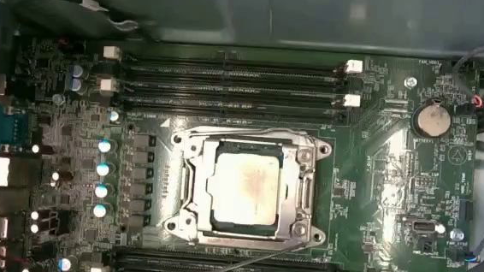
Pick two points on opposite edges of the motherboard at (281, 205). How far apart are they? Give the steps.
Actual span ~ 29.0 cm
Edges: (30, 198), (471, 212)
Apparent span = sqrt((471 - 30)**2 + (212 - 198)**2) = 441 px
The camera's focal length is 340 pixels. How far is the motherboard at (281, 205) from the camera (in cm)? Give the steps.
Distance from the camera = focal length * actual span / apparent span = 340 * 29.0 / 441 = 22.4 cm
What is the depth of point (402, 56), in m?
0.221
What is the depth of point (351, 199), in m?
0.220
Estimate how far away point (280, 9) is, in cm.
17.2
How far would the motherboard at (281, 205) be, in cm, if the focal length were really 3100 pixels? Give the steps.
Distance from the camera = focal length * actual span / apparent span = 3100 * 29.0 / 441 = 203.9 cm
